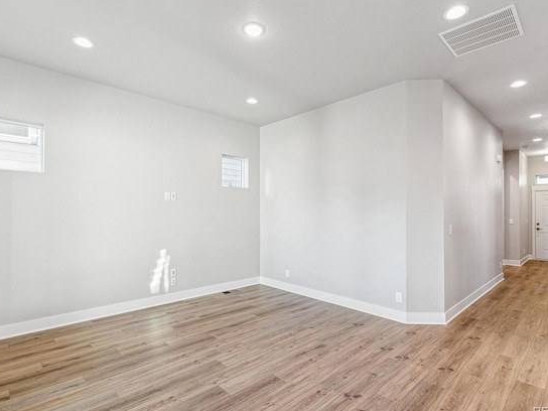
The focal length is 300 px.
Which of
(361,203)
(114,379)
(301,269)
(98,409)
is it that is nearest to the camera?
(98,409)

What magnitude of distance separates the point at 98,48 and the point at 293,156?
3.23 metres

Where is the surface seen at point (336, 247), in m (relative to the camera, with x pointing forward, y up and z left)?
(4.65, -0.65, -0.99)

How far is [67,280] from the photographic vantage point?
12.3ft

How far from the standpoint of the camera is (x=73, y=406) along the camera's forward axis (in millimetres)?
2199

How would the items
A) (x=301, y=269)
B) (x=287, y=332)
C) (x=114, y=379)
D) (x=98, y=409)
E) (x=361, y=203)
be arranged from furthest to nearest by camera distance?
(x=301, y=269) → (x=361, y=203) → (x=287, y=332) → (x=114, y=379) → (x=98, y=409)

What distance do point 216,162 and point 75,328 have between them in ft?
10.3

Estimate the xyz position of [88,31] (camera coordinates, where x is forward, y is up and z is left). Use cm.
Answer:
(285, 165, 176)

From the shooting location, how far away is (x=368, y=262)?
4220mm

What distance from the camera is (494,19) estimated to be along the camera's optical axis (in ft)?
8.44

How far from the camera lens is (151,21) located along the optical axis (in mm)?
2691

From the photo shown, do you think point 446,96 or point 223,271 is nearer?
point 446,96

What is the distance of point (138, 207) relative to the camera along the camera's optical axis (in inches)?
172

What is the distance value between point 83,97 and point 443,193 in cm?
482

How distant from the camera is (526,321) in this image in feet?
12.7

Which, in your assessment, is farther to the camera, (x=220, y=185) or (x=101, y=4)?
(x=220, y=185)

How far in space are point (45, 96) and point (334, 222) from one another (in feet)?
13.7

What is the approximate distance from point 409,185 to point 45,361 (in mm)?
4407

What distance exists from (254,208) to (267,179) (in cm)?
62

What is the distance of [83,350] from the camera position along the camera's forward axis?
3.08 meters

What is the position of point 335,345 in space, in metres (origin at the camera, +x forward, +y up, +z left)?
(3.19, -1.50, -0.67)

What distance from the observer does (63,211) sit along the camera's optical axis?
3749 millimetres

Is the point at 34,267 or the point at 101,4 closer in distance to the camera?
the point at 101,4
